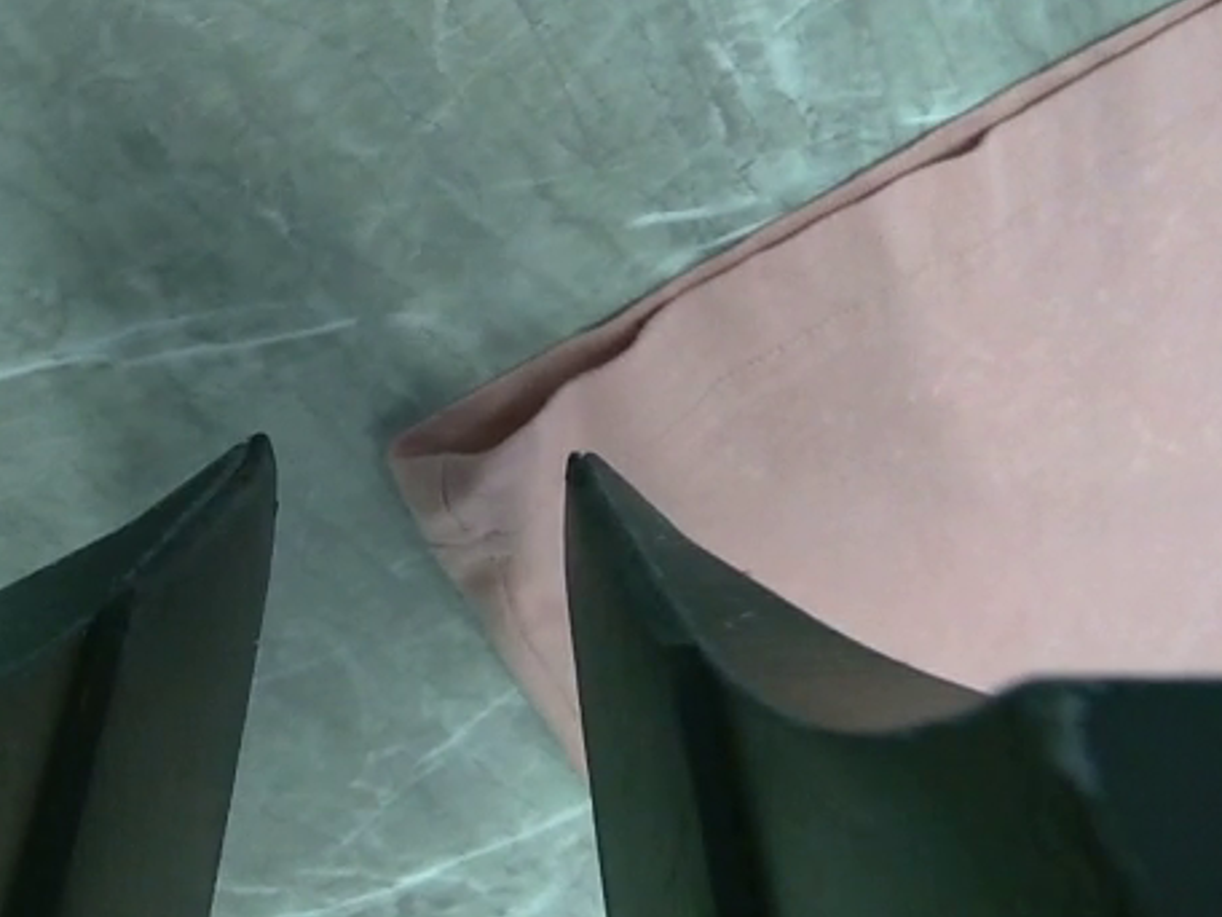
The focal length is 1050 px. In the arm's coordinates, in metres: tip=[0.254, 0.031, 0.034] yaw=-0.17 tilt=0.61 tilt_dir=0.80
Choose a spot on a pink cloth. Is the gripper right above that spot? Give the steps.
Pink cloth: pixel (990, 406)
Going straight down, the gripper lands at: (366, 398)
Error right in the image: about 0.136 m
Error up in the image: about -0.021 m
Image right, in the arm's axes = (cos(yaw), sin(yaw)) = (cos(-0.17), sin(-0.17)) = (0.986, -0.169)
Image up, in the arm's axes = (-sin(yaw), cos(yaw)) = (0.169, 0.986)
Move = error right * image right + error up * image up = 0.136 * (0.986, -0.169) + (-0.021) * (0.169, 0.986) = (0.131, -0.044) m
Target = tip + move = (0.254, 0.031) + (0.131, -0.044) = (0.385, -0.013) m
Length of the move = sqrt(0.131^2 + (-0.044)^2) = 0.138 m
Lined up (within 0.02 m)? 0.138 >= 0.02, so no
